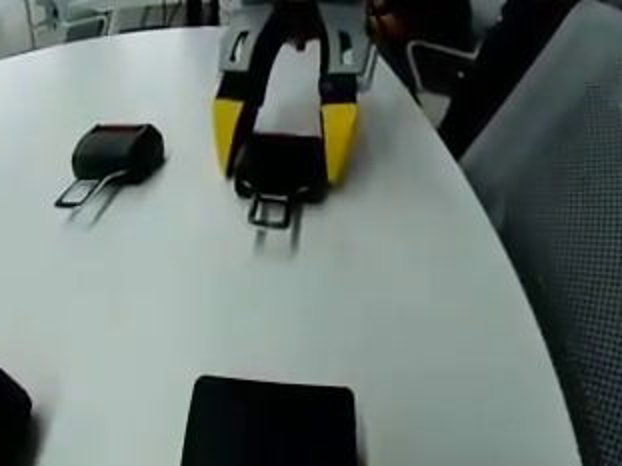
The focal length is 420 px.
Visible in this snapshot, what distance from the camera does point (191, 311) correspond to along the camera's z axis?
172 millimetres

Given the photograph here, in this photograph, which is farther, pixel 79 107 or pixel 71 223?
pixel 79 107

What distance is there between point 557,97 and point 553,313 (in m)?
0.152

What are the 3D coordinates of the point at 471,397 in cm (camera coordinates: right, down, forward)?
(6.7, 6.2, 15.4)

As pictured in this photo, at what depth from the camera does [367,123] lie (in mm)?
349

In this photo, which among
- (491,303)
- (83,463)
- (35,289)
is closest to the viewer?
(83,463)

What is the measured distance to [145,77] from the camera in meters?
0.425

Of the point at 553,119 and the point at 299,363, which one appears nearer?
the point at 299,363

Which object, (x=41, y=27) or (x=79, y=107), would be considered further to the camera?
(x=41, y=27)

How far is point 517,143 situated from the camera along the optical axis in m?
0.286

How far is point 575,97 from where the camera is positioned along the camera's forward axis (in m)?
0.240

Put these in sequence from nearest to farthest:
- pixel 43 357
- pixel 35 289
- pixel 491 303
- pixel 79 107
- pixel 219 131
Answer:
pixel 43 357, pixel 35 289, pixel 491 303, pixel 219 131, pixel 79 107

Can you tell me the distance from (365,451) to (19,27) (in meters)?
4.592

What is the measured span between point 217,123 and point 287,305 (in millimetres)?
134

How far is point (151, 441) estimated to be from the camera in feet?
0.408

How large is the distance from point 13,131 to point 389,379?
1.268 ft

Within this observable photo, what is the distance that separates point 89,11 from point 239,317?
2.192 metres

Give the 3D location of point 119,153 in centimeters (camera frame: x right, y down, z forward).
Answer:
(-11.2, -5.3, 23.6)

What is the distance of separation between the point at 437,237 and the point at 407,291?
0.169ft

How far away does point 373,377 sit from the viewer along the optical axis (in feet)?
0.513

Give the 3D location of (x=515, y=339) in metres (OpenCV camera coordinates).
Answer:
(0.098, 0.045, 0.182)

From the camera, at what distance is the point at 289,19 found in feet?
0.924

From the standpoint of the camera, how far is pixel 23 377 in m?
0.136
